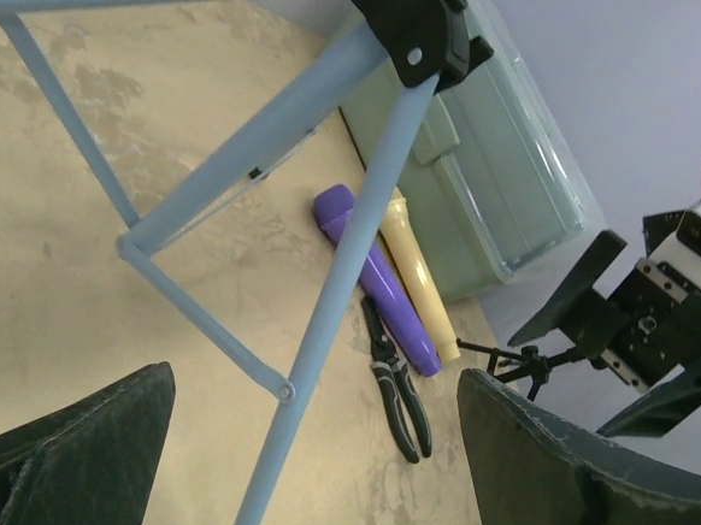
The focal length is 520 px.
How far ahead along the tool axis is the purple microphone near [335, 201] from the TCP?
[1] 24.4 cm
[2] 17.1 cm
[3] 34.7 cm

3

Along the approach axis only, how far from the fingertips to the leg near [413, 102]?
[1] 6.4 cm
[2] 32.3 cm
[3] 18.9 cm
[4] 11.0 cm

4

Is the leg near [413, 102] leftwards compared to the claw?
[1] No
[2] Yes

1

